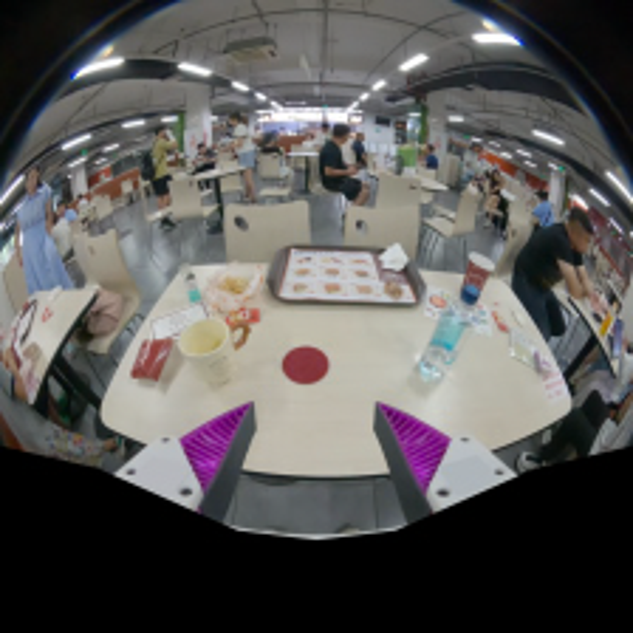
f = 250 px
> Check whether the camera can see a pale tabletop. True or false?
true
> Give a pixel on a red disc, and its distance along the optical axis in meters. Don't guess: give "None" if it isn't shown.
<306, 365>, 0.47 m
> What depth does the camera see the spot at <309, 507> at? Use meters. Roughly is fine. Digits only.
0.87
